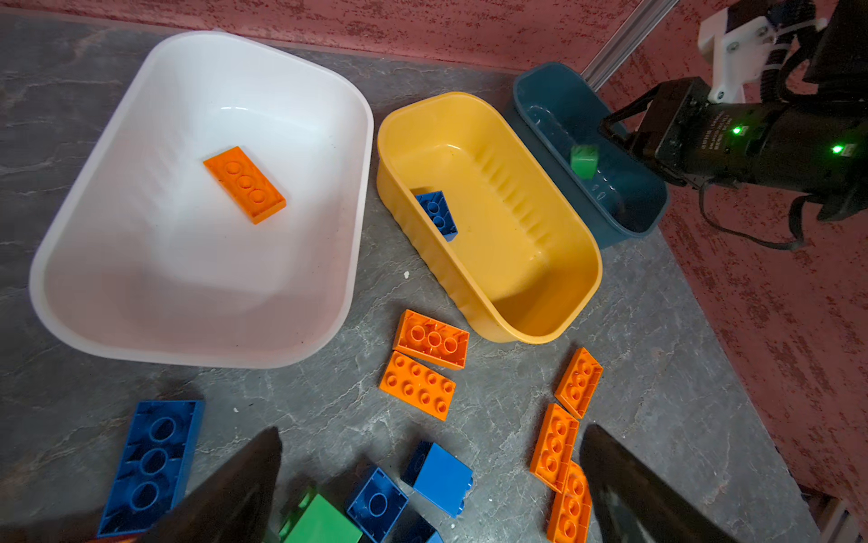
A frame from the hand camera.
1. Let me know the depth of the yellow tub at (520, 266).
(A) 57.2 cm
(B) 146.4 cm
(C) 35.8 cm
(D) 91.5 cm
C
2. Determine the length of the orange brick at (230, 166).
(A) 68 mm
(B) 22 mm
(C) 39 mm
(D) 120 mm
A
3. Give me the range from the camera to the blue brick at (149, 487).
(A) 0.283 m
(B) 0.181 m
B
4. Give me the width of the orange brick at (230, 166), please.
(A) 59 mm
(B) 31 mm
B
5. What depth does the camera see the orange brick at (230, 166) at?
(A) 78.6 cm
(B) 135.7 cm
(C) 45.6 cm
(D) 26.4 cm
D
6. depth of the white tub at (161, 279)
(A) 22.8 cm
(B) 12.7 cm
A
